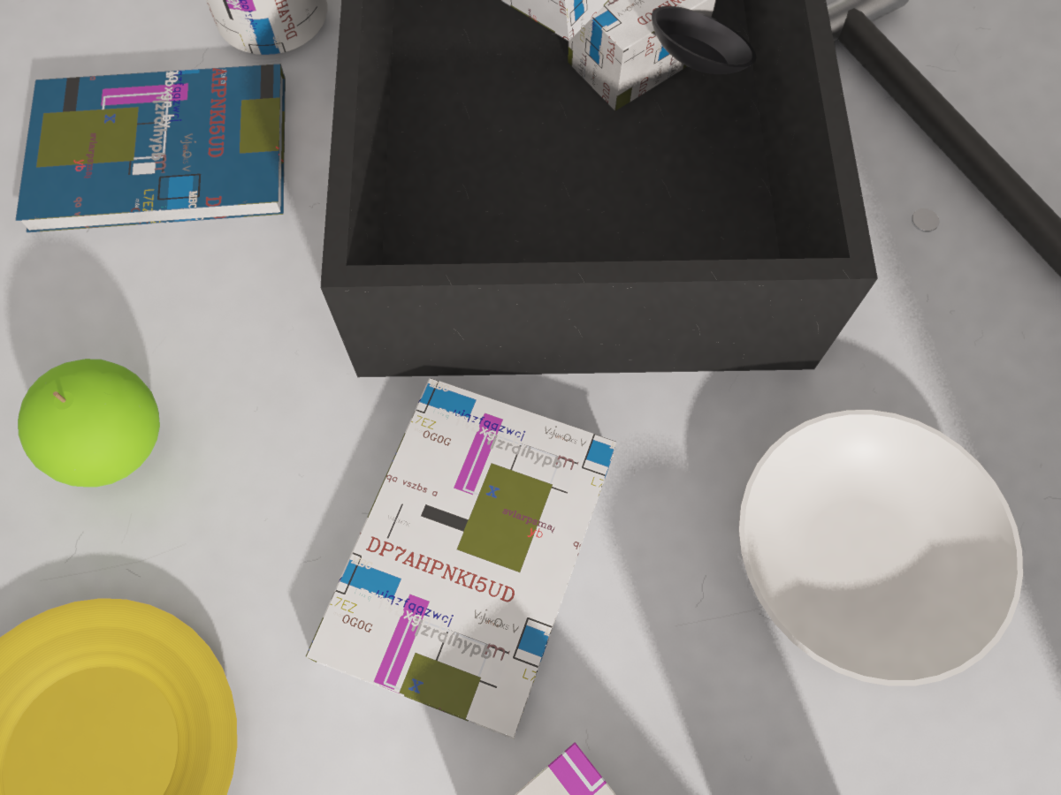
please estimate depth for the book @ (x=465, y=556)
I need it in mm. No need to be exact.
roughly 543 mm
For this image, determine the depth of the bowl @ (x=701, y=41). I need it in mm. No need to be exact.
roughly 648 mm
Compute the depth of the point at (x=672, y=361) in camera coordinates. I need it in mm. No need to be exact.
roughly 599 mm
In this image, is the point at (x=377, y=529) over 400 mm away from the camera? Write 1 for yes and 0 for no.
1
How far away from the viewer does the point at (x=782, y=202) sit in mm? No need to be exact.
roughly 637 mm
Is the point at (x=985, y=514) farther from the camera than the point at (x=415, y=120), or is it the other way around?
the point at (x=415, y=120)
Give me the range from the camera to the point at (x=8, y=730). I need it in mm. No need to be exact.
roughly 523 mm
How far are the bowl @ (x=701, y=41) and the book @ (x=465, y=556) from each other in mm? No need to be exact.
roughly 388 mm
